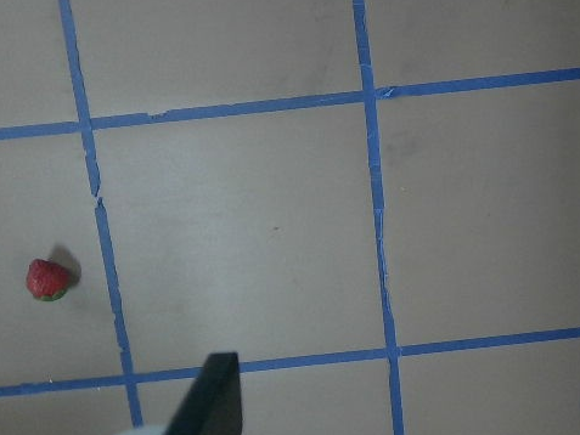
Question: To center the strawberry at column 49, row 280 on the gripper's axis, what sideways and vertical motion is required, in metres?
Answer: 0.28 metres to the left, 0.08 metres down

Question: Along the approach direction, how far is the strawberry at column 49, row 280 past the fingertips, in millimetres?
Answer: 308 millimetres

